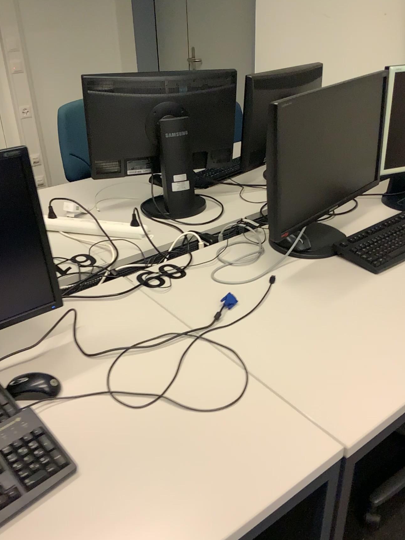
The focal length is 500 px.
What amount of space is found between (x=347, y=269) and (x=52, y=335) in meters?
0.82

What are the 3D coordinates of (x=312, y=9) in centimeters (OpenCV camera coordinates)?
(56, -132, 251)

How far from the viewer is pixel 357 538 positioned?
150 cm

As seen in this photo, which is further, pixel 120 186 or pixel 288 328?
pixel 120 186

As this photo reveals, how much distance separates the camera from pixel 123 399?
1.01 m

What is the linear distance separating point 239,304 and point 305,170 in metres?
0.42

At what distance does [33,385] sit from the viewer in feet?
3.36

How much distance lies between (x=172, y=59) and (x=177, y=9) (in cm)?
35

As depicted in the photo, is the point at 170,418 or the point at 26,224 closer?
the point at 170,418

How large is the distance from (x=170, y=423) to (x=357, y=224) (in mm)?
1031

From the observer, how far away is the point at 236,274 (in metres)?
1.43

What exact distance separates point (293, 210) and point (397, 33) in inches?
52.2

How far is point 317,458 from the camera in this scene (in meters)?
0.87

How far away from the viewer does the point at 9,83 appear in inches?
148

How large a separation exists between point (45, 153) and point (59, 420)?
11.3 ft

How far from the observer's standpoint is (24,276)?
3.56 ft

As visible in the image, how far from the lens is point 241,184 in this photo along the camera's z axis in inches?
82.6

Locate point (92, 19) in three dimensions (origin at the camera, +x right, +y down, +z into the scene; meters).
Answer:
(-0.86, -1.96, 3.91)

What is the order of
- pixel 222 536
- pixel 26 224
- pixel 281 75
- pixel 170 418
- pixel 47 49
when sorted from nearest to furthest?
pixel 222 536
pixel 170 418
pixel 26 224
pixel 281 75
pixel 47 49

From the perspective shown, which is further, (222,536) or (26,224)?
(26,224)

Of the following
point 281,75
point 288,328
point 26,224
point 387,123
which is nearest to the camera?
point 26,224

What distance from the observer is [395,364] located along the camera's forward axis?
1.07 meters

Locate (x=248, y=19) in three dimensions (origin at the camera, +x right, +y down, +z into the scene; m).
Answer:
(0.28, -1.52, 3.02)
